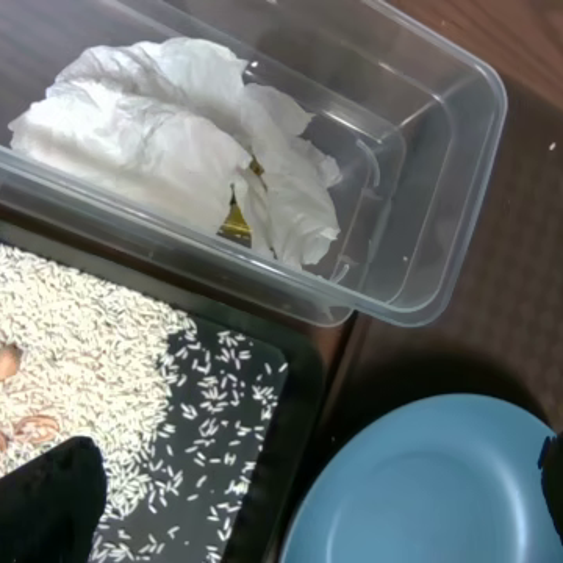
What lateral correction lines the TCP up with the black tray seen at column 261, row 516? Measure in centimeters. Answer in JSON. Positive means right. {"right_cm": -3.3}
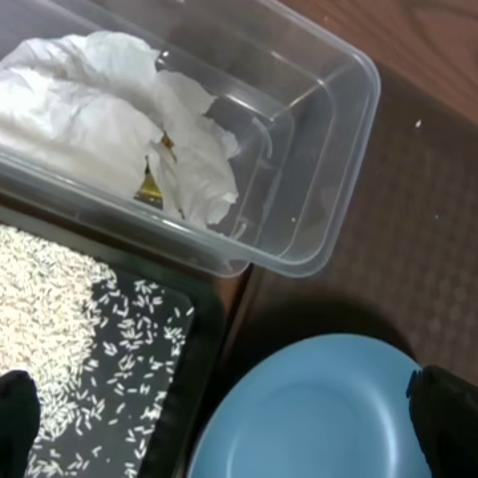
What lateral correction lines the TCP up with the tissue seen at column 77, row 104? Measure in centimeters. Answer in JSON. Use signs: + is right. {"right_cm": -7.3}
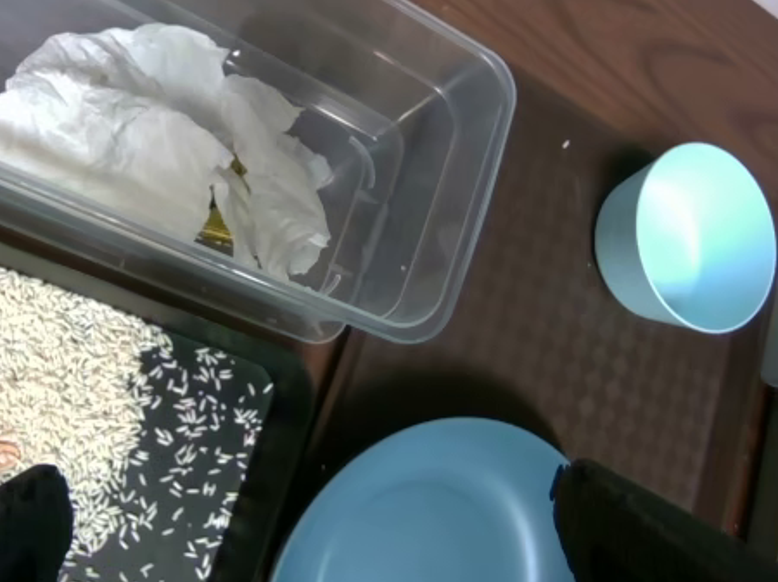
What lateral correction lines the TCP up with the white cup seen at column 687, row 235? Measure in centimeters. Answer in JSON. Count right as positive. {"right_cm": 26.6}
